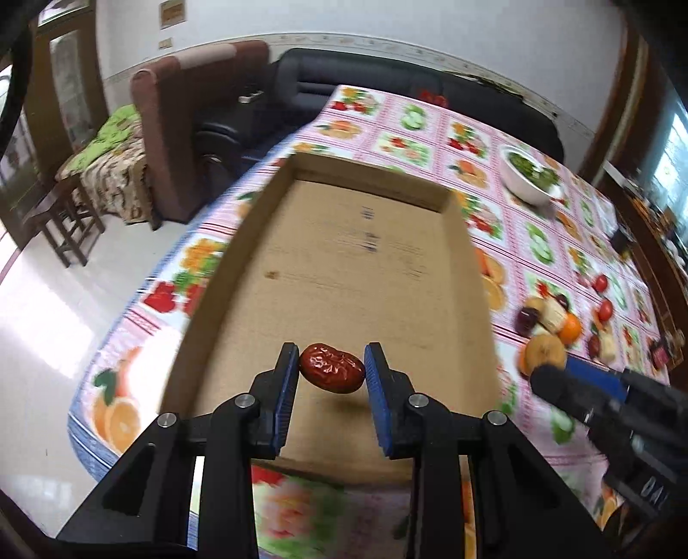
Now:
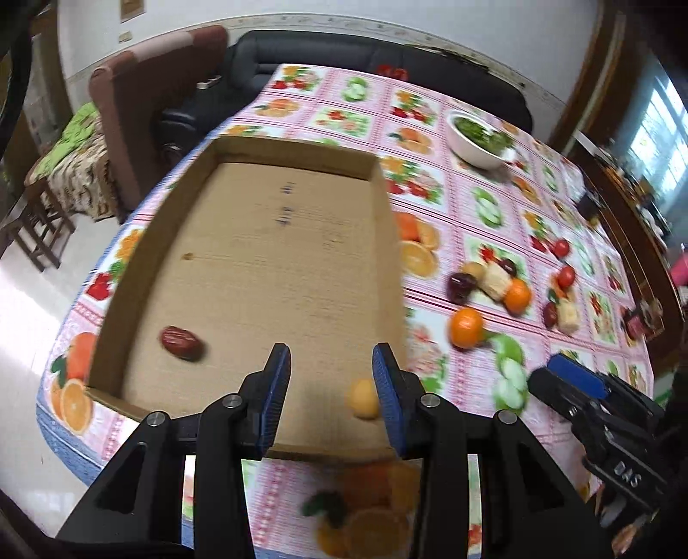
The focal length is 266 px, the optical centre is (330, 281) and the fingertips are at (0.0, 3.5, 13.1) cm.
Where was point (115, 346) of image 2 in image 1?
[194, 364]
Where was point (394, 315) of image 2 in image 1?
[484, 347]
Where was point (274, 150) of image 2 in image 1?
[346, 172]
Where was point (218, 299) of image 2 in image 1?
[304, 321]
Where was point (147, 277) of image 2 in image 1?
[227, 293]
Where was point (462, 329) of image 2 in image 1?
[533, 360]
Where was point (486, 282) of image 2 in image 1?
[547, 316]
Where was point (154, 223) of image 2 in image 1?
[238, 236]
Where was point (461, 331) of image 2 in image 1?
[532, 361]
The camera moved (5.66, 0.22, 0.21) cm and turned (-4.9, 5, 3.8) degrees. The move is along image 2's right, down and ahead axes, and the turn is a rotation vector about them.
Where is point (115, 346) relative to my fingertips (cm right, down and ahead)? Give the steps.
Same point in image 1: (194, 364)
Lens distortion: too large to triangulate
Depth by eye ≈ 14.3 cm
Right of the camera ≈ -15.8 cm
Down from the camera ≈ 4.7 cm
Offset = (right, down, depth) − fingertips = (-15.8, 4.7, 14.3) − (0.0, 3.5, 13.1) = (-15.8, 1.2, 1.2) cm
Between the fingers? no
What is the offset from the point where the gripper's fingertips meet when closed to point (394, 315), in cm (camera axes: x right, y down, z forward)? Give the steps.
Same point in image 1: (484, 347)
Lens distortion: too large to triangulate
Depth by eye ≈ 18.4 cm
Right of the camera = (x − centre x) × depth ÷ focal length = (394 − 330) × 18.4 ÷ 266 = 4.4 cm
Down from the camera = (y − centre y) × depth ÷ focal length = (315 − 281) × 18.4 ÷ 266 = 2.4 cm
Offset = (right, down, depth) − fingertips = (4.4, 2.4, 18.4) − (0.0, 3.5, 13.1) = (4.4, -1.1, 5.3) cm
Between the fingers? no
